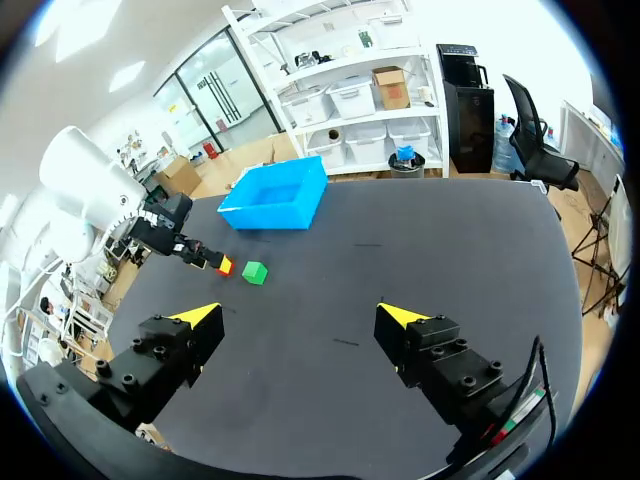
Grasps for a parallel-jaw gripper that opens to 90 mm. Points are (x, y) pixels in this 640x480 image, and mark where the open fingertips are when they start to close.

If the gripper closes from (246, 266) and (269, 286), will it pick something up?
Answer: Yes

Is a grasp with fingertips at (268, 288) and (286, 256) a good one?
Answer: No

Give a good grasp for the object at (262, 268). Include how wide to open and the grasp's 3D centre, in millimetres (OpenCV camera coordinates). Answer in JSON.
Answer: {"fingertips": [[250, 291], [266, 260]], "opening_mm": 68, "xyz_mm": [-91, 77, 373]}

